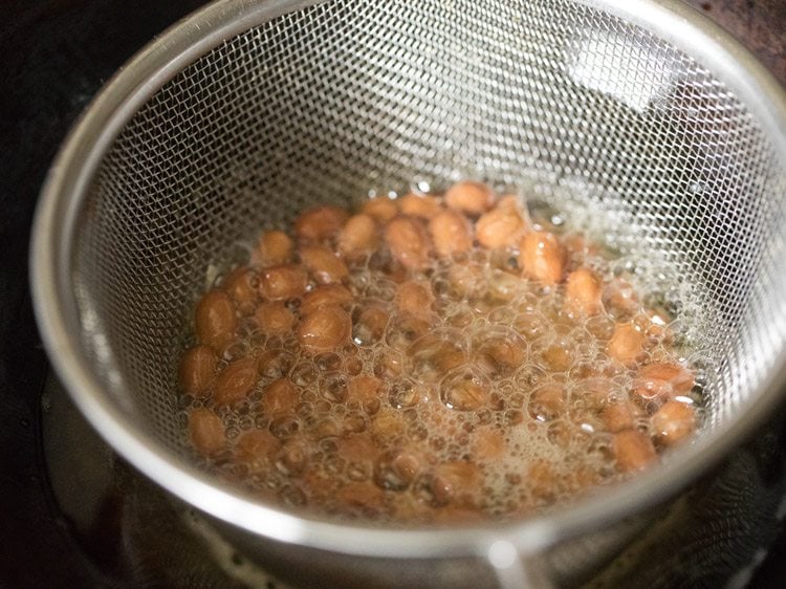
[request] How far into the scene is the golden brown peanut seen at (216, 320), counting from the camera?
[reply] 302 mm
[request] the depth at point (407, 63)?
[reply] 317 mm
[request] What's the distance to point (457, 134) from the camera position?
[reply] 329 mm
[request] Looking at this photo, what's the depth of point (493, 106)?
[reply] 321 mm
